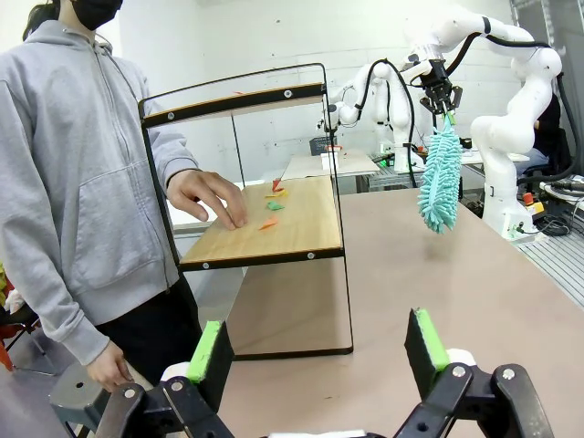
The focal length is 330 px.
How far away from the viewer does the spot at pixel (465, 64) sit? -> 3227 mm.
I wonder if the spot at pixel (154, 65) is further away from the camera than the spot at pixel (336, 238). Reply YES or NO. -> YES.
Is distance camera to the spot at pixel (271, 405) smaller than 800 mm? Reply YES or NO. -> YES.
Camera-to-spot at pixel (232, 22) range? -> 3183 mm.
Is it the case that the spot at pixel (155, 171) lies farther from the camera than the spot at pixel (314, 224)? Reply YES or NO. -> NO.
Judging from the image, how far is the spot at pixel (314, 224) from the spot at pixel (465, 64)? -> 3916 mm.
